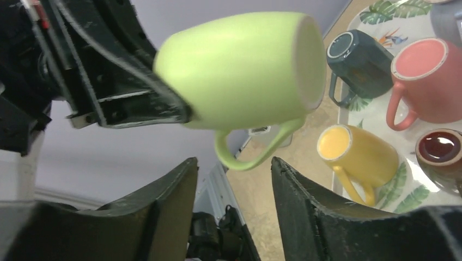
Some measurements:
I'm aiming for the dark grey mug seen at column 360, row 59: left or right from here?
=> Right
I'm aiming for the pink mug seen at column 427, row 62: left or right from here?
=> Right
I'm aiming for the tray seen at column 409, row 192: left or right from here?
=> Right
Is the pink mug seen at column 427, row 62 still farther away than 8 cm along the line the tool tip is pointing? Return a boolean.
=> True
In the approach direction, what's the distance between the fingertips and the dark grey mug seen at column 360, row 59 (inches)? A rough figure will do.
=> Approx. 10 in
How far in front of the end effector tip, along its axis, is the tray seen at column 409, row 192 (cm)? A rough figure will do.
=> Approx. 8 cm
